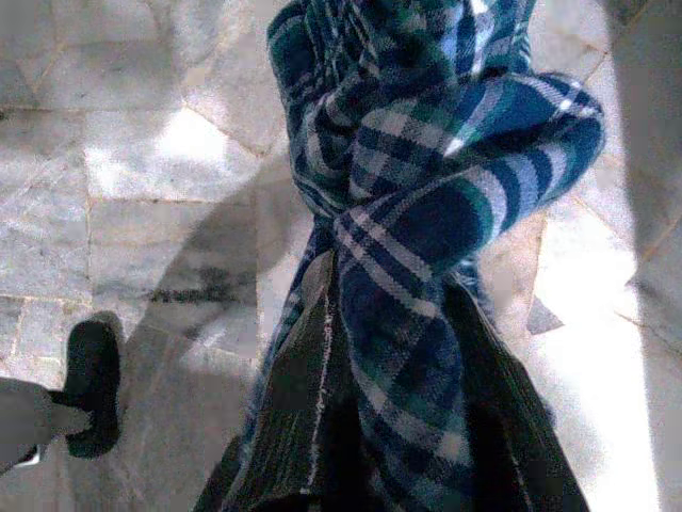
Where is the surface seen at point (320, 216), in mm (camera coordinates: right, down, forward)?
(-5, -8, 106)

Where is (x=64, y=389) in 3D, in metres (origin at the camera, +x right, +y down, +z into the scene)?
(-0.369, 0.190, 0.566)

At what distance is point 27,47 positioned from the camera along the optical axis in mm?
689

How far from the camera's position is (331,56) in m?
0.110

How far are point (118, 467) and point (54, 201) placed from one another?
40.7 centimetres

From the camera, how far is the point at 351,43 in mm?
95

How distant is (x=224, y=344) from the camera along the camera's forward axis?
0.625 meters

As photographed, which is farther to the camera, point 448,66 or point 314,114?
point 314,114

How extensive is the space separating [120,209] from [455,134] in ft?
2.251

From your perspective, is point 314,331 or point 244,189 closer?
point 314,331

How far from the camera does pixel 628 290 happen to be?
0.629 metres

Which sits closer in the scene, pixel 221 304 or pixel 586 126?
pixel 586 126

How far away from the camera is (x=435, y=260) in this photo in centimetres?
6.2

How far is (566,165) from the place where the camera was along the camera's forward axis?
0.067m

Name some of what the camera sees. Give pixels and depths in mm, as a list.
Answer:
- plaid garment (426,203): 62 mm

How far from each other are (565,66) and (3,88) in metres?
0.883

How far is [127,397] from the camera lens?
619 mm

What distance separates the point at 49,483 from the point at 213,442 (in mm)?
239
